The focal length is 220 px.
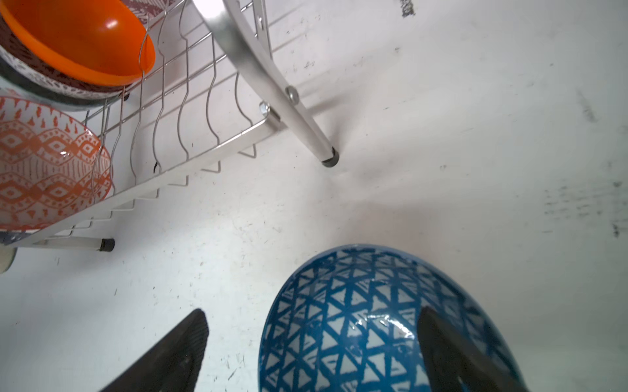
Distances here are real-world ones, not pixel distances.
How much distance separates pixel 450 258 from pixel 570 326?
6.1cm

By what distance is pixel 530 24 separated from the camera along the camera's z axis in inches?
6.10

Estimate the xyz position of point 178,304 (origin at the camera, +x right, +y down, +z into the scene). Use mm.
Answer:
(-137, 106, 222)

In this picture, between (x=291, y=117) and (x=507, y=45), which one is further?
(x=507, y=45)

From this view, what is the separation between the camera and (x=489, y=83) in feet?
0.515

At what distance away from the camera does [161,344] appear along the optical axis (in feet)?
0.236

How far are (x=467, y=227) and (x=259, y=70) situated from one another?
0.497 feet

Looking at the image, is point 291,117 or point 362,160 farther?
point 362,160

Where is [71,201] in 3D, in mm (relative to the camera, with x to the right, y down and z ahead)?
(-262, 8, 238)

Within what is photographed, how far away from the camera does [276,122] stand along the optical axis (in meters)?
0.124

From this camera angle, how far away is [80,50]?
0.227 metres

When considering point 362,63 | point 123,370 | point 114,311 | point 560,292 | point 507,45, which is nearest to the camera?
point 560,292

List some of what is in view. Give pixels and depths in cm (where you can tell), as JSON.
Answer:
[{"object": "red-orange patterned bowl", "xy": [44, 162]}, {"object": "orange bowl", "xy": [77, 41], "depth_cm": 22.8}, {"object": "dark-blue triangle bowl", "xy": [357, 322]}]

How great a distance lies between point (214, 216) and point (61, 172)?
0.599 ft

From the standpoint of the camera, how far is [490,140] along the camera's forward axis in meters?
0.149

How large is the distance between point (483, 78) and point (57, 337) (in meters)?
0.541

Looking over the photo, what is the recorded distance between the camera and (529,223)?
0.434 feet

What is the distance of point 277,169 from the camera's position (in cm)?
21.1
